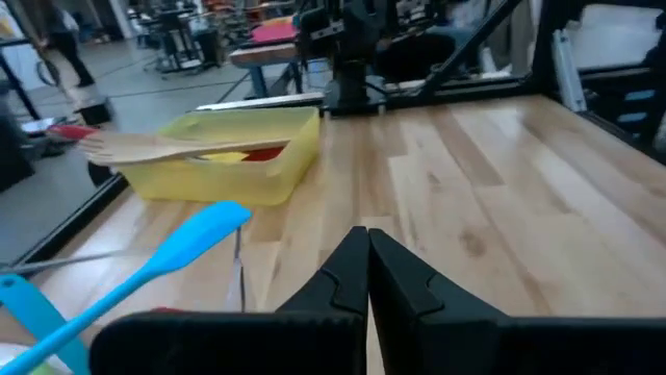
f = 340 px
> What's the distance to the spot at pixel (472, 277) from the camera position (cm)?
29.3cm
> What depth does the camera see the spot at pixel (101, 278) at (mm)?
366mm
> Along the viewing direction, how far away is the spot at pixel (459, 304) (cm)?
6.1cm
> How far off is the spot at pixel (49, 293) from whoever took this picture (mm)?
358mm
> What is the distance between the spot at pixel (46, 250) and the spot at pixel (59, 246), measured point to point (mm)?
15mm
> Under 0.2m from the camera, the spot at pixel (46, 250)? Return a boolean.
False
